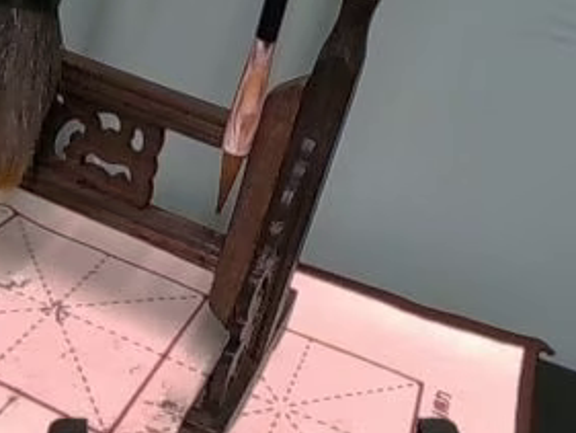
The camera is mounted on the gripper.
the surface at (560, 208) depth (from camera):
37.9 cm
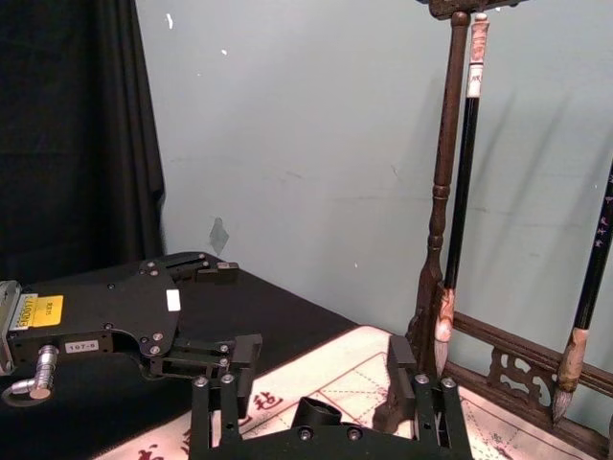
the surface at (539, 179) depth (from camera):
33.4 cm
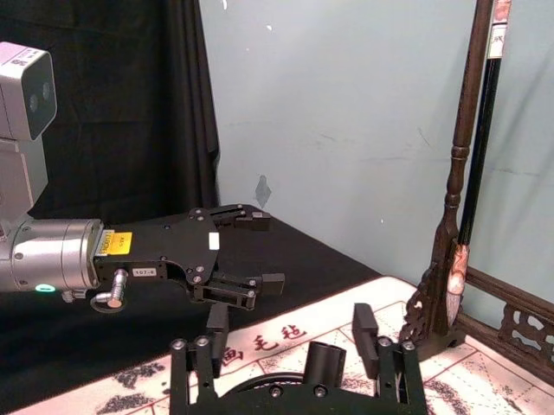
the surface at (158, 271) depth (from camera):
27.0 cm
